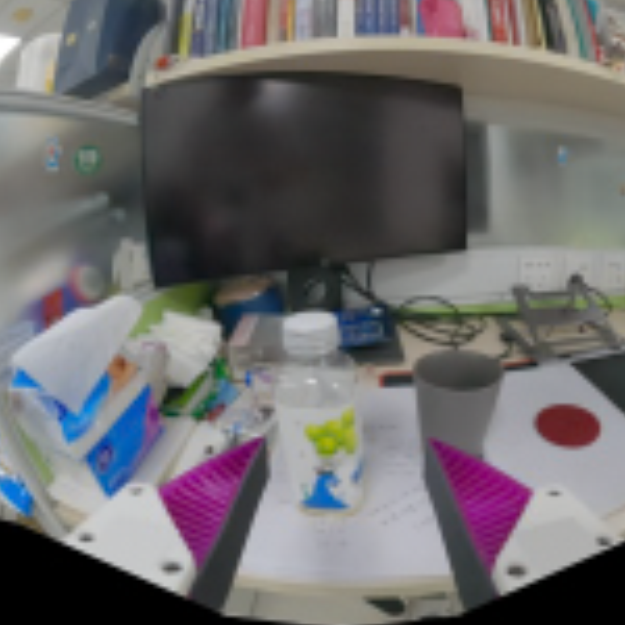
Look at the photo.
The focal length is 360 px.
<question>what depth is the wide dark monitor near (x=306, y=172) at</question>
<answer>Estimated at 21.7 inches.</answer>
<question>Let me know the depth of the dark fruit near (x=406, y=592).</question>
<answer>I can't see the dark fruit here.</answer>
<question>Check whether the camera can see a flat red disc. True or false?</question>
<answer>True</answer>
